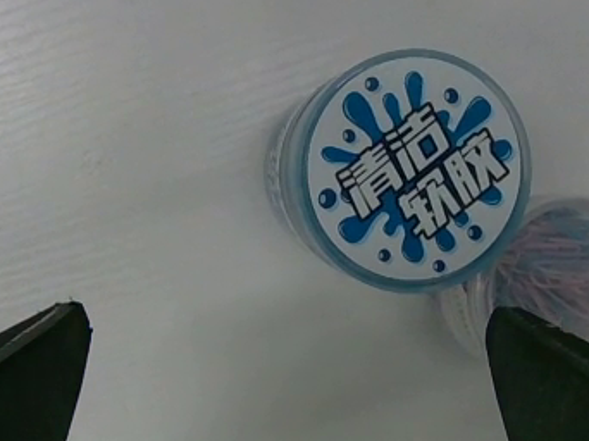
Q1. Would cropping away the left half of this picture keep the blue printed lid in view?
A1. yes

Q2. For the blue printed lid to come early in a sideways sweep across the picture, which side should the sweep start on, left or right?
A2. right

